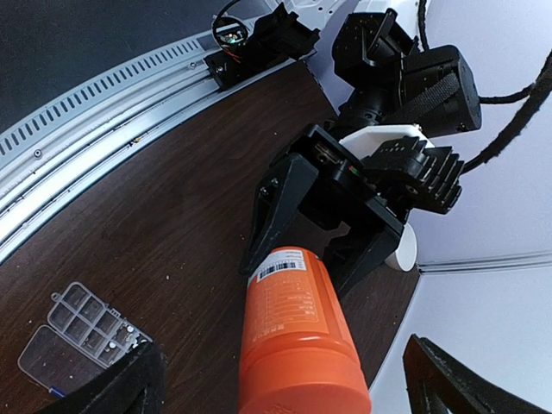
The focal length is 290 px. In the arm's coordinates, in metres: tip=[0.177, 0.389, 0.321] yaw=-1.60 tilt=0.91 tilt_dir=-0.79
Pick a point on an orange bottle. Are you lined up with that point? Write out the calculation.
Orange bottle: at (299, 364)
Going straight down, the gripper lands at: (284, 361)
Gap right in the picture ≈ 0.002 m
Gap up in the picture ≈ 0.000 m
Picture right, in the arm's axes = (cos(yaw), sin(yaw)) = (cos(-1.60), sin(-1.60)) = (-0.029, -1.000)
Picture up, in the arm's axes = (-sin(yaw), cos(yaw)) = (1.000, -0.029)
Move = gap right × picture right + gap up × picture up = 0.002 × (-0.029, -1.000) + 0.000 × (1.000, -0.029) = (0.000, -0.002) m
New position = tip + move = (0.177, 0.389) + (0.000, -0.002) = (0.177, 0.387) m
Length of the move = √(0.000² + (-0.002)²) = 0.002 m
Lined up (within 0.02 m)? 0.002 < 0.02, so yes
